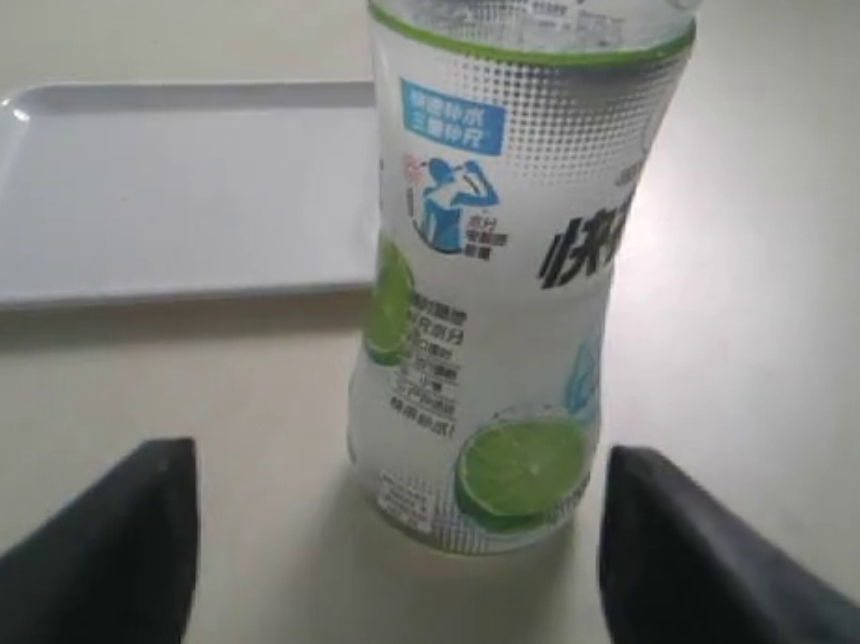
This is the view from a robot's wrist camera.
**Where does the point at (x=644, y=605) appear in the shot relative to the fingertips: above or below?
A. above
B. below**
B. below

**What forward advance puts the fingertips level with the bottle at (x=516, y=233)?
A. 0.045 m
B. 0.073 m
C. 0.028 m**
B. 0.073 m

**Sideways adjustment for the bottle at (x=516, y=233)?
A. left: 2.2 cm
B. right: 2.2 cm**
B. right: 2.2 cm

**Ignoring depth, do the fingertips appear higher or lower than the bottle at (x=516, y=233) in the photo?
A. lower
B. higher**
A. lower

